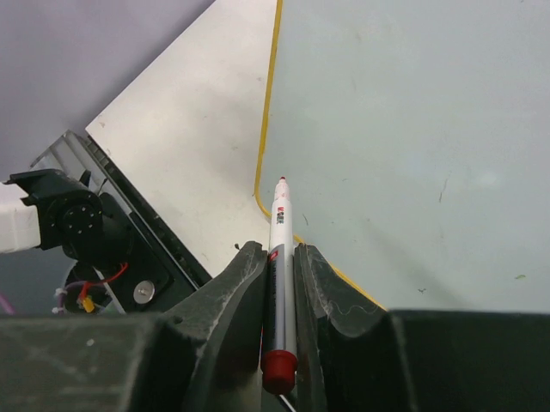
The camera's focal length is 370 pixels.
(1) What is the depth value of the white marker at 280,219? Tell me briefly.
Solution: It's roughly 169 millimeters from the lens.
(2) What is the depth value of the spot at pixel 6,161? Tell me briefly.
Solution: It's roughly 633 millimeters from the lens.
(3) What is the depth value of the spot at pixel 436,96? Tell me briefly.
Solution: It's roughly 242 millimeters from the lens.
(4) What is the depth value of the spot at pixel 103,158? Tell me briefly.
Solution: It's roughly 610 millimeters from the lens.
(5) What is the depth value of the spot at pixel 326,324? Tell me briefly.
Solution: It's roughly 68 millimeters from the lens.
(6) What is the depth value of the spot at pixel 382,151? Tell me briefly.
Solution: It's roughly 285 millimeters from the lens.
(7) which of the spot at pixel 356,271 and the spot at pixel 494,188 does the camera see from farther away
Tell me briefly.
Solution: The spot at pixel 356,271 is further away.
